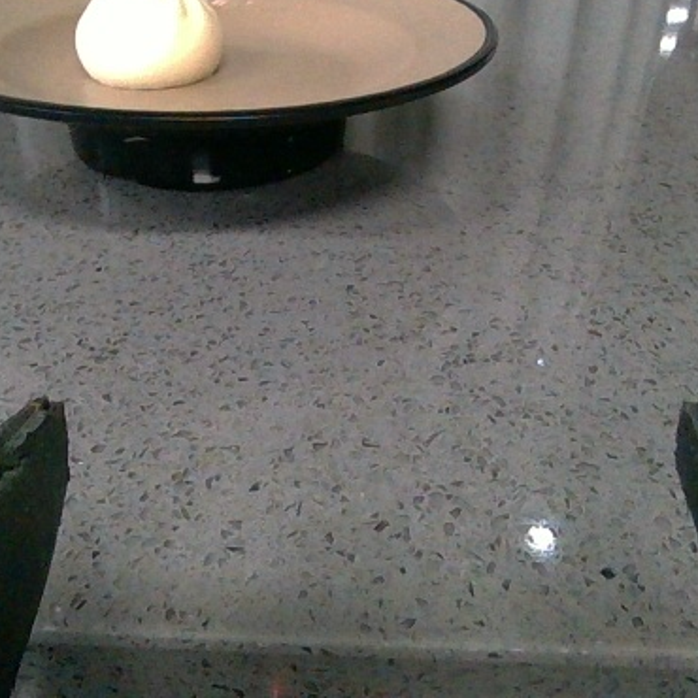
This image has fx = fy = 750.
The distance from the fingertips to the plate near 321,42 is 27.4cm.
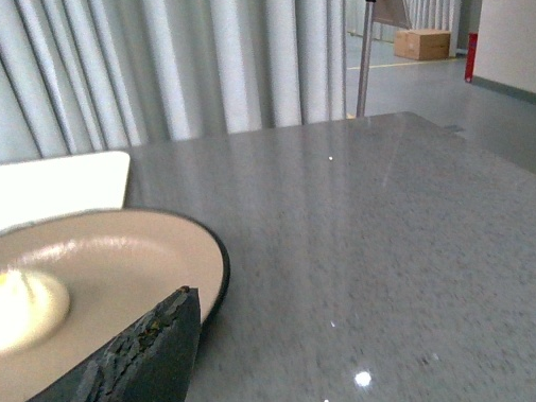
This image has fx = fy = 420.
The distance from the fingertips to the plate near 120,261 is 28.7cm.
